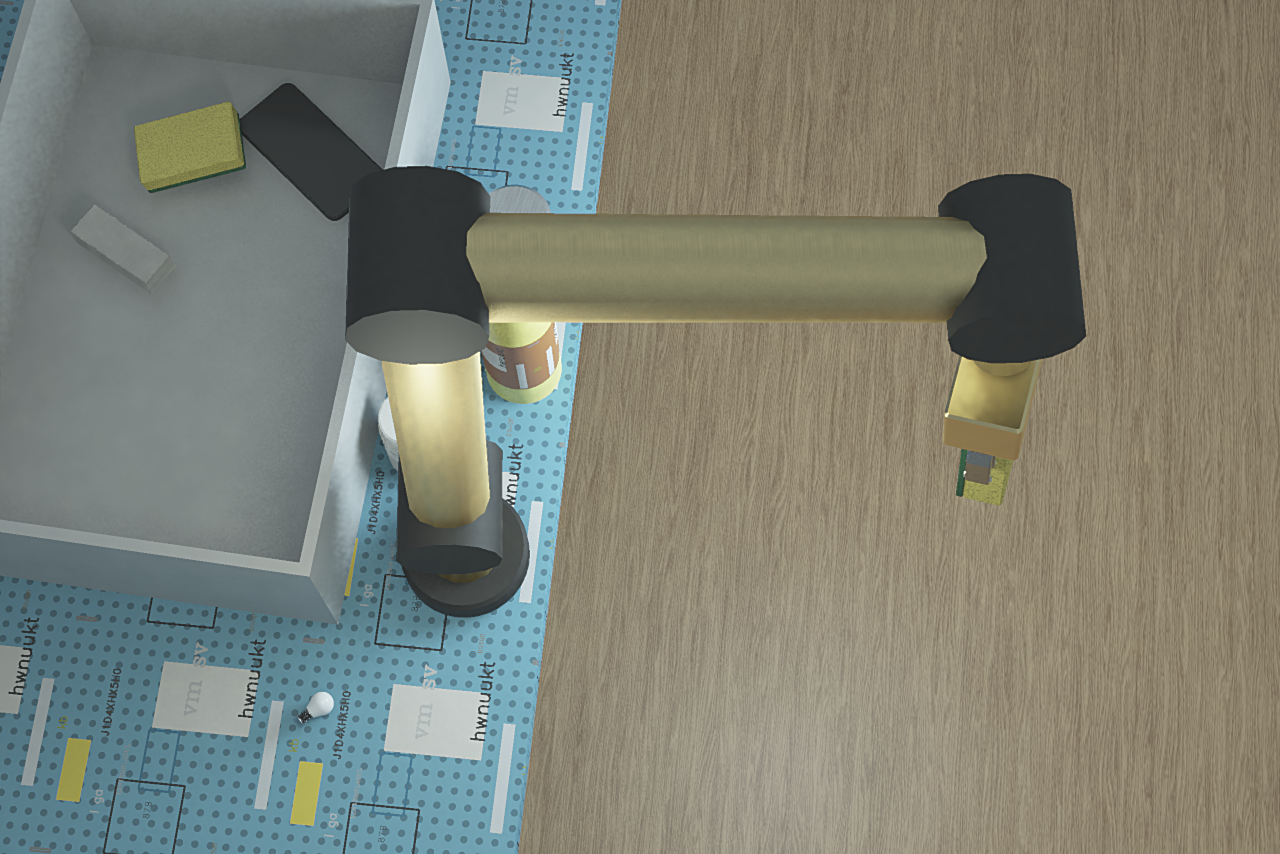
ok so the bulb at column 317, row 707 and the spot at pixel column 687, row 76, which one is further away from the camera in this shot The spot at pixel column 687, row 76
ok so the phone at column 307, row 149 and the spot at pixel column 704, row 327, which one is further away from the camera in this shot The spot at pixel column 704, row 327
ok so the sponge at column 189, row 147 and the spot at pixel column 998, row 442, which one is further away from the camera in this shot The sponge at column 189, row 147
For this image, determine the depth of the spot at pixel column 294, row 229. 2.13 meters
